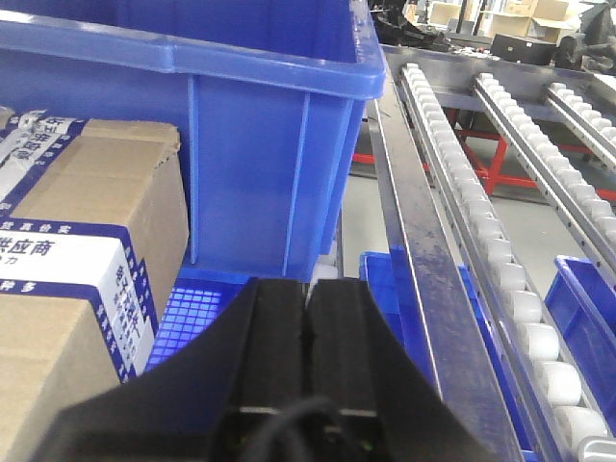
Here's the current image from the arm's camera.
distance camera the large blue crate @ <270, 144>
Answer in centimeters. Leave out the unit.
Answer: 29.0
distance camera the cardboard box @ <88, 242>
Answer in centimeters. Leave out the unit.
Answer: 22.0
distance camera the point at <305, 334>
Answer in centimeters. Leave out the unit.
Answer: 9.3
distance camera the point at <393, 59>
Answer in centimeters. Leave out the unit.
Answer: 93.5
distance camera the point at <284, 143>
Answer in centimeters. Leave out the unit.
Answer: 29.0
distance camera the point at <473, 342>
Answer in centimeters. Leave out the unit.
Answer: 30.2
